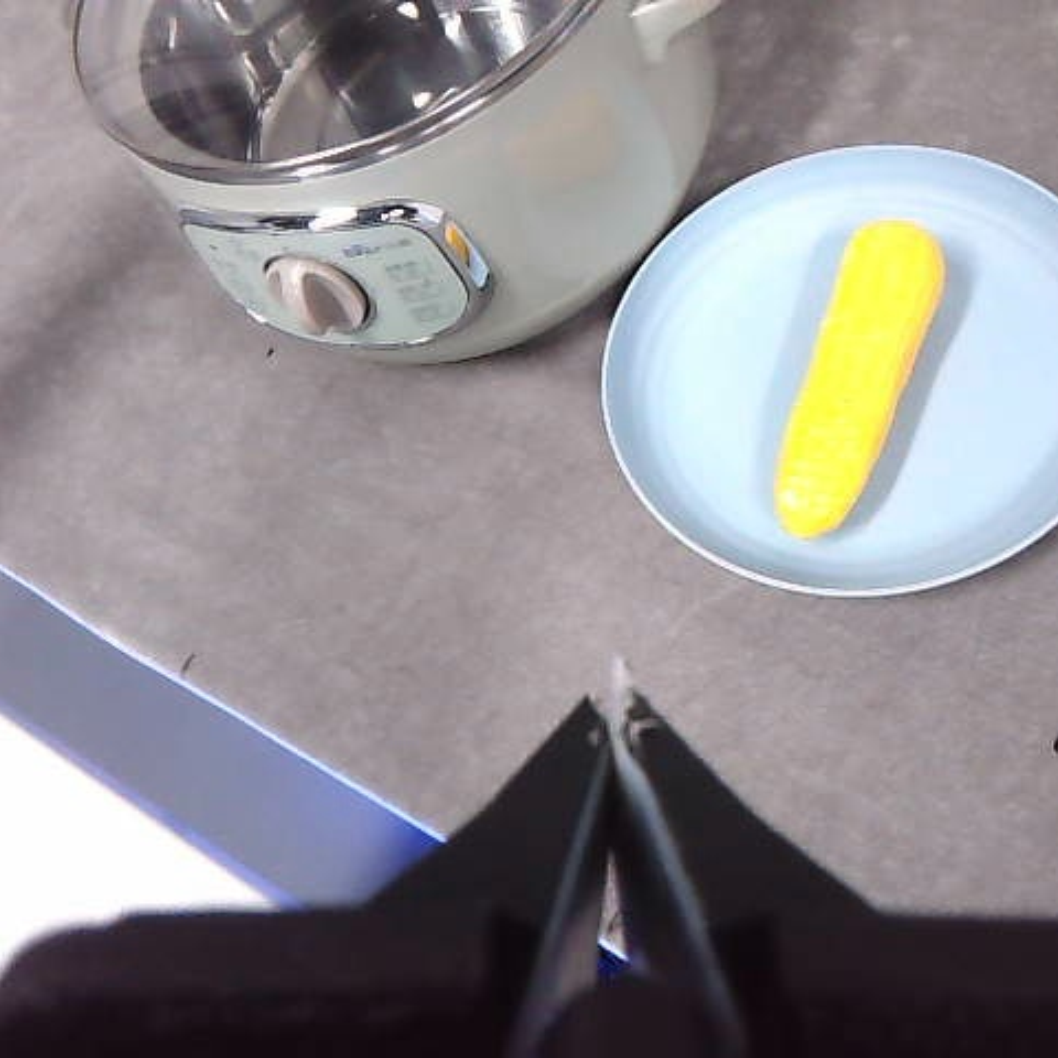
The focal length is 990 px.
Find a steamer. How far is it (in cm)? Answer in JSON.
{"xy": [556, 199], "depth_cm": 37.6}
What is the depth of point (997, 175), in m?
0.402
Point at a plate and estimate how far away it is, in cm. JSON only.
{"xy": [1017, 422], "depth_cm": 37.8}
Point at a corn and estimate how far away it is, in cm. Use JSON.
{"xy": [860, 382], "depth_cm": 36.3}
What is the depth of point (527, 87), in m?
0.338
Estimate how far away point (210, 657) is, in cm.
42.9
